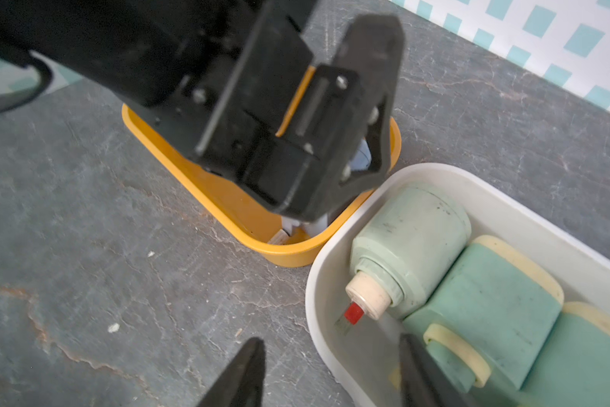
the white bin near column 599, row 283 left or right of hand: right
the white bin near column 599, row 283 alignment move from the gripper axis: right: 7.0 inches, down: 1.2 inches
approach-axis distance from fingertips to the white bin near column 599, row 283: 2.8 inches
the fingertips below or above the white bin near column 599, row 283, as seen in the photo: below
